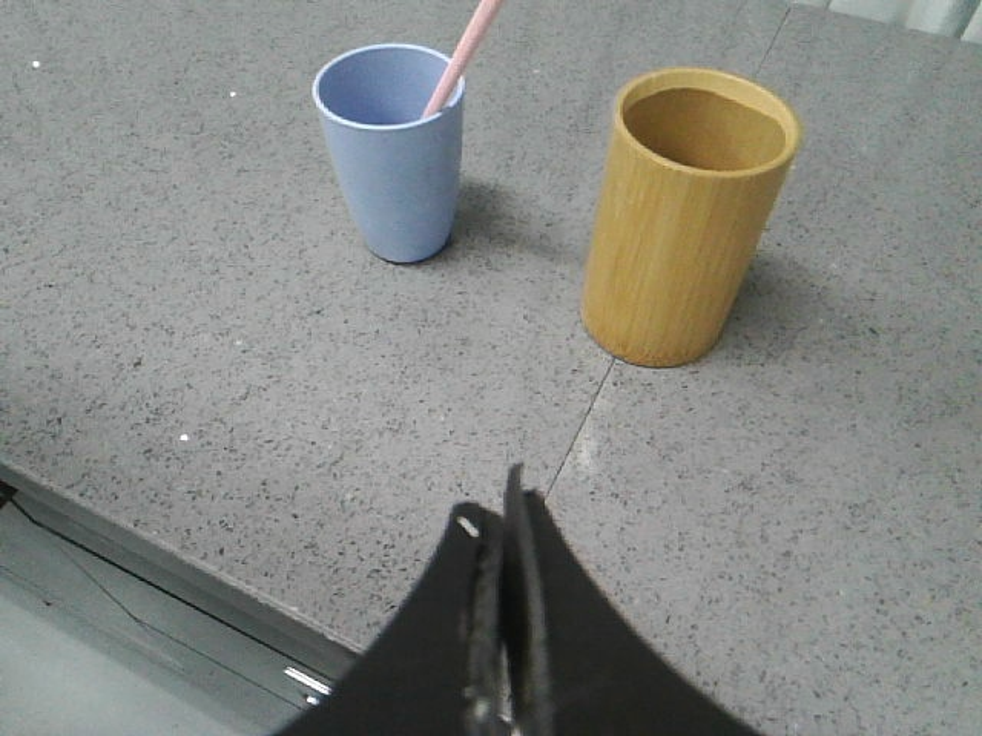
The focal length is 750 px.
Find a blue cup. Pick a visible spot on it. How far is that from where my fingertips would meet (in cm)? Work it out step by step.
Where the fingertips would meet: at (505, 557), depth ≈ 11.7 cm
Blue cup: at (396, 160), depth ≈ 38.6 cm
Forward = object depth - fingertip depth = 38.6 - 11.7 = 26.9 cm
Right of the fingertips ≈ -4.9 cm
Down from the fingertips ≈ -12.9 cm
Total distance = √(forward² + right² + down²) = √(26.9² + (-4.9)² + (-12.9)²) = 30.2 cm
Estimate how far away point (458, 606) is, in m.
0.083
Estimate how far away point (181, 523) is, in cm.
35.5
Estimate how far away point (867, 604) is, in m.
0.331
